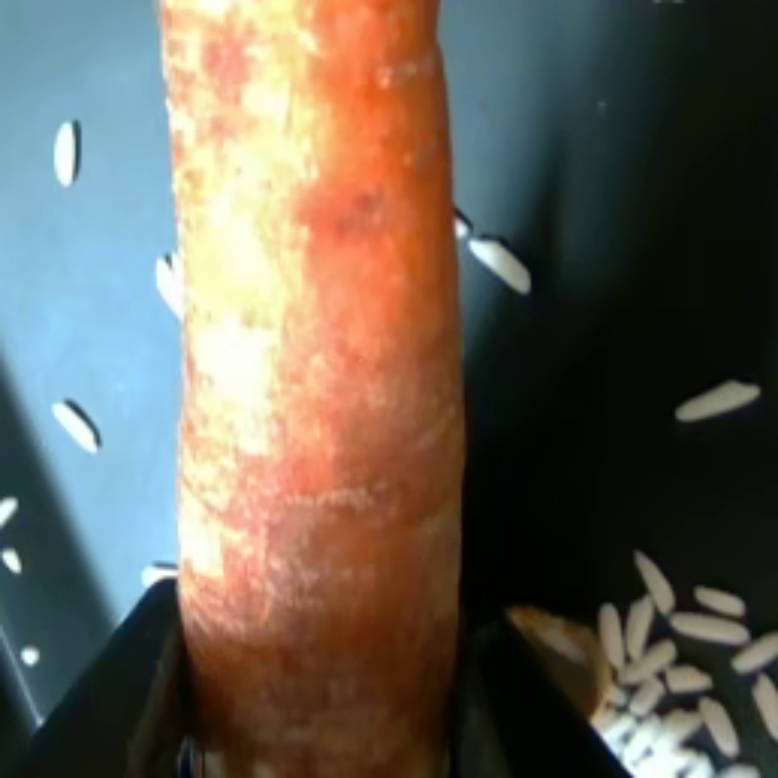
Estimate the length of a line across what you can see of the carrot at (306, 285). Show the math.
Actual size ≈ 2.0 cm
Edge pixels: (185, 290), (456, 279)
Apparent size = sqrt((456 - 185)^2 + (290 - 279)^2) = 271 px
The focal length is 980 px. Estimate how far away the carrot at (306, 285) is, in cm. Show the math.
Depth = focal length * actual size / apparent size = 980 * 2.0 / 271 = 7.2 cm
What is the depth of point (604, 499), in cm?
9.3
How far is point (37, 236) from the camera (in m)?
0.12
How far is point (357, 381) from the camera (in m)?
0.07
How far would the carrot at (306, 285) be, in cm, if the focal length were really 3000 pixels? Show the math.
Depth = focal length * actual size / apparent size = 3000 * 2.0 / 271 = 22.1 cm
